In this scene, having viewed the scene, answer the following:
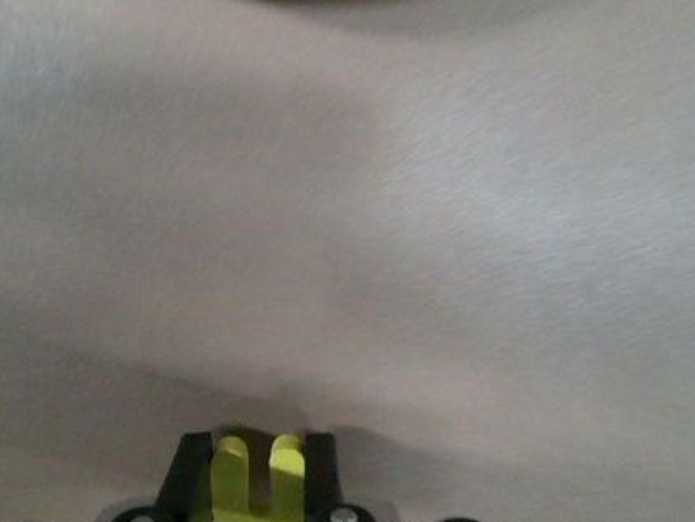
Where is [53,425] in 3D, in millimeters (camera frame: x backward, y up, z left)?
(-163, -43, 77)

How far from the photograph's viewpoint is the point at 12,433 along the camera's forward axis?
6.39 inches

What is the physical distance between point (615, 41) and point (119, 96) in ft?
0.403

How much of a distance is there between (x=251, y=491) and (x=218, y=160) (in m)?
0.086

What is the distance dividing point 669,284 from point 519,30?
2.95 inches

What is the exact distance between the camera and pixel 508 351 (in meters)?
0.168

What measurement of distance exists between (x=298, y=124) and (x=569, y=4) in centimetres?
7.2

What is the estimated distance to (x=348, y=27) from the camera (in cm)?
15.3

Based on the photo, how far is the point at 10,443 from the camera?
0.163 metres

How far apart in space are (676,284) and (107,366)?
0.483 feet

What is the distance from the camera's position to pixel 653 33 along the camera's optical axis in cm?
15.9

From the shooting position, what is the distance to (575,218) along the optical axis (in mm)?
164

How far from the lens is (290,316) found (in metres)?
0.163

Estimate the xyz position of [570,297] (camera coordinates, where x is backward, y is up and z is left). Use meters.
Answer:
(-0.167, -0.009, -0.057)

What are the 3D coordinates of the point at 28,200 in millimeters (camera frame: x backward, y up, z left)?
(-154, 15, 80)

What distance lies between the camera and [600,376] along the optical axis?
171 millimetres

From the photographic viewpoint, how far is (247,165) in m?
0.156

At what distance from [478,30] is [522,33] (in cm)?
1.1
